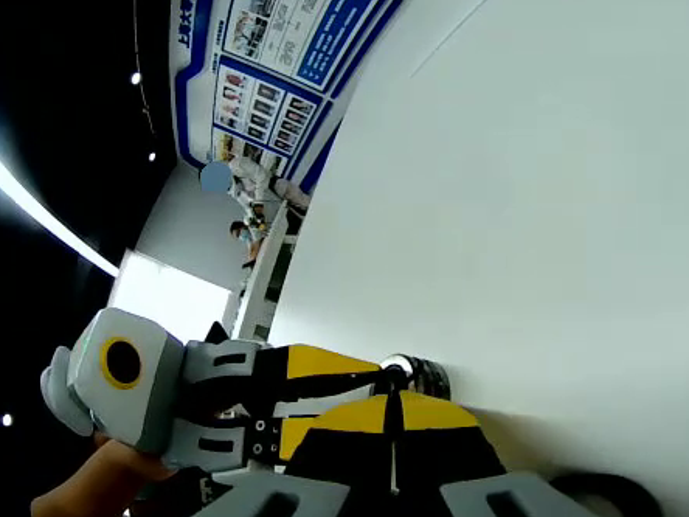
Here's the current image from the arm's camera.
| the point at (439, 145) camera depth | 23 cm |
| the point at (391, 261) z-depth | 23 cm |
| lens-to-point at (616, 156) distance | 8 cm |
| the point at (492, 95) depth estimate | 18 cm |
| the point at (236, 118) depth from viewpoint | 307 cm |
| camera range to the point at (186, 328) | 369 cm |
